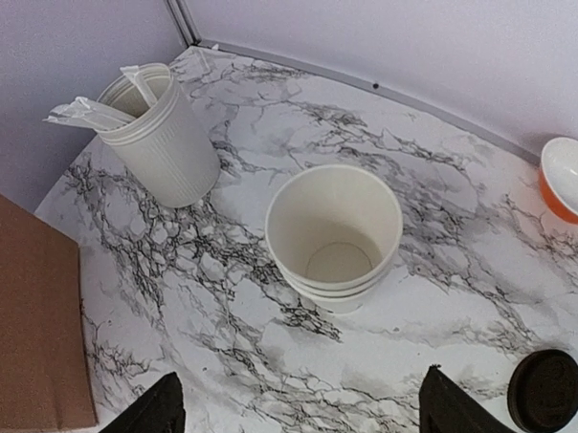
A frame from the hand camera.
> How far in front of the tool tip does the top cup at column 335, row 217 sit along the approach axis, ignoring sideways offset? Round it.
about 19cm
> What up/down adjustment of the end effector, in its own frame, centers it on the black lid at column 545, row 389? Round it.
down by 15cm
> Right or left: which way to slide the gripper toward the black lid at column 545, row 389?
right
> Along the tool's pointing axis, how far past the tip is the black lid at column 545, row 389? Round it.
about 7cm
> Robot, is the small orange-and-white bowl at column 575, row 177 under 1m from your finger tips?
yes
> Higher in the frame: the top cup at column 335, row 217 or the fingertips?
the top cup at column 335, row 217
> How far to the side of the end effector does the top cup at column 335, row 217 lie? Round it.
right by 3cm
